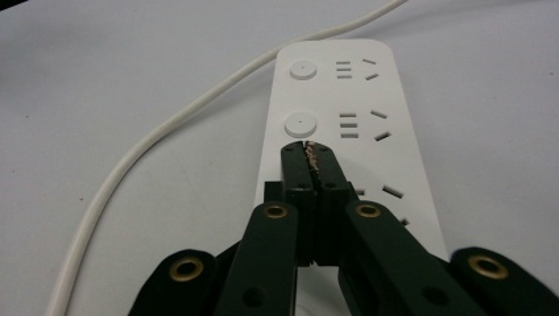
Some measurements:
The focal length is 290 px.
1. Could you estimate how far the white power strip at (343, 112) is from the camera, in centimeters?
~13.5 centimeters
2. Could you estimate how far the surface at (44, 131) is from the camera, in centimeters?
~19.9 centimeters
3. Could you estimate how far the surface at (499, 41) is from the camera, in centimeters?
~21.1 centimeters
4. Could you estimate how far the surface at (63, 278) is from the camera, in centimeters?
~12.7 centimeters
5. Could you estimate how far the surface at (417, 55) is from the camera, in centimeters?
~21.0 centimeters
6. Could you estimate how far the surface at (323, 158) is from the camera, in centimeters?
~9.2 centimeters
